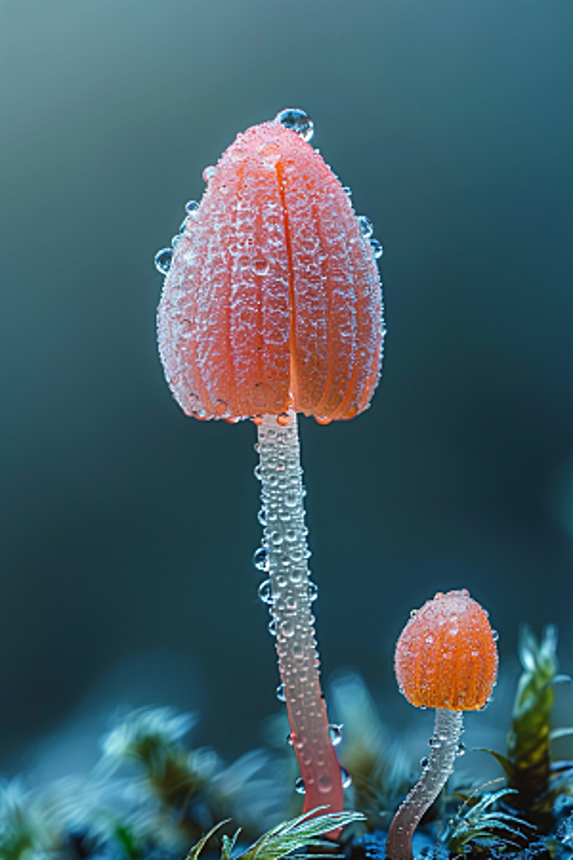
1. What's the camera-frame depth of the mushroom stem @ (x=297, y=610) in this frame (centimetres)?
The depth is 3.9 cm.
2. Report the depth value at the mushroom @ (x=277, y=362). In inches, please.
Its depth is about 1.4 in.
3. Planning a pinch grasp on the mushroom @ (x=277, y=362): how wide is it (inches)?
I'd put it at 0.3 in.
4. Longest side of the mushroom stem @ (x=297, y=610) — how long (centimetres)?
I'd guess 1.5 cm.
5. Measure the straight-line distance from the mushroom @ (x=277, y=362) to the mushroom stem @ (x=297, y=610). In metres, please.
About 0.010 m.
